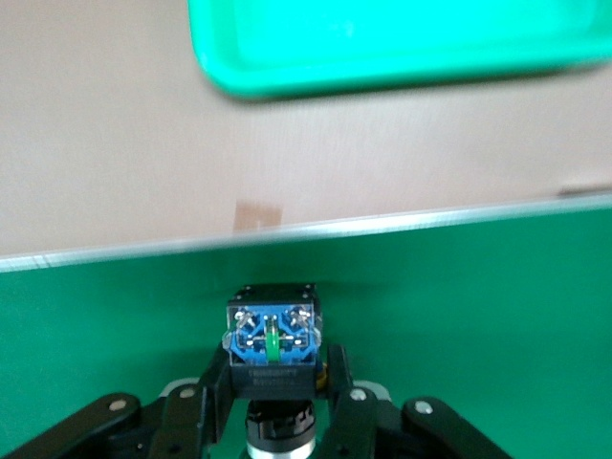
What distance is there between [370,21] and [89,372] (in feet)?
0.790

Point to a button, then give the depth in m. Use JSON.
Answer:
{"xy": [273, 335], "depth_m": 0.139}

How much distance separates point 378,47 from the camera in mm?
219

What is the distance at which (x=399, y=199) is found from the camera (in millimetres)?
231

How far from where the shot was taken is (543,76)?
0.726 feet

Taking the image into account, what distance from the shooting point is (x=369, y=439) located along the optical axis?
0.090 m

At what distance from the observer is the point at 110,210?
0.236m

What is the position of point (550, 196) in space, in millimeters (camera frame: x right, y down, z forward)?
(151, -22, 229)

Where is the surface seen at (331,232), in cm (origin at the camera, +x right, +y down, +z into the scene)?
(1.0, 0.1, 16.4)

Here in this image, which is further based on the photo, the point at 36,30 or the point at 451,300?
the point at 36,30

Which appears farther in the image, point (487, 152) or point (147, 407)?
point (487, 152)

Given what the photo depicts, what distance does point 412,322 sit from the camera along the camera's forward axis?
6.54 inches

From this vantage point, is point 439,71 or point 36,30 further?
point 36,30

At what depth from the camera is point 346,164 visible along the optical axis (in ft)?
0.753

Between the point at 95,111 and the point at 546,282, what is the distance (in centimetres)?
26.7

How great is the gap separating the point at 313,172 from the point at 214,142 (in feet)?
0.210

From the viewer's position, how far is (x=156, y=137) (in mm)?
230

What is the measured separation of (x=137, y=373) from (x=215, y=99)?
6.26 inches
